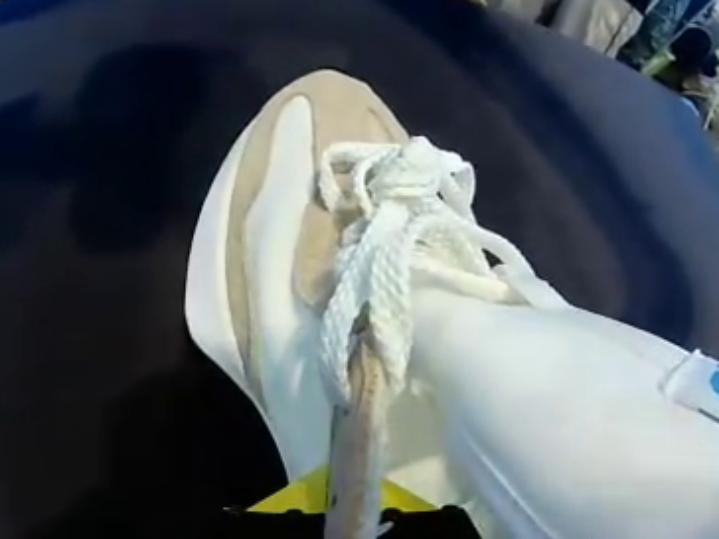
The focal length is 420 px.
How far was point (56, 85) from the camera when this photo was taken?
230 millimetres

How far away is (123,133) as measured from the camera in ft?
0.756

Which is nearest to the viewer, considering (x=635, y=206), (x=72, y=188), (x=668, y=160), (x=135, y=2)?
(x=72, y=188)

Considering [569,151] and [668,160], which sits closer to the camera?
[569,151]

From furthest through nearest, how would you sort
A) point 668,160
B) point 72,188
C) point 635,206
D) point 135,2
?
point 668,160
point 635,206
point 135,2
point 72,188

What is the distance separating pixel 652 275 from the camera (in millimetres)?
324

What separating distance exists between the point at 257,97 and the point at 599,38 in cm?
91.8

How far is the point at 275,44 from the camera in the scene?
0.967ft

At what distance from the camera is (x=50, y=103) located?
22.4cm

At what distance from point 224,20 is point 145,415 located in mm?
305

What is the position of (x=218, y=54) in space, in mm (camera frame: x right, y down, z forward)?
(-105, -167, 276)

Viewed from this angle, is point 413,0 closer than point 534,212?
No

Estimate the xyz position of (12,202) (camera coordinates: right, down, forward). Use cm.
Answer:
(-21.5, -4.9, 19.3)

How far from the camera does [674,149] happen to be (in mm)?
452

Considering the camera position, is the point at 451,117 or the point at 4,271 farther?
the point at 451,117

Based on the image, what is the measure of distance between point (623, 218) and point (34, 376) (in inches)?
18.36

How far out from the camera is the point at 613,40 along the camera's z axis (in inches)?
29.79

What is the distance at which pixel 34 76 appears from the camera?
22.8cm

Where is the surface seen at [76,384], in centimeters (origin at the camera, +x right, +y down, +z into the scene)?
(-14.4, 5.5, 17.1)

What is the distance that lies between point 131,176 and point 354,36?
221 mm

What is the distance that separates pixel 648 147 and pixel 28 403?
2.087ft

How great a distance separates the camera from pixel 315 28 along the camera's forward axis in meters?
0.314

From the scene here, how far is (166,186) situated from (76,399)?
0.429ft
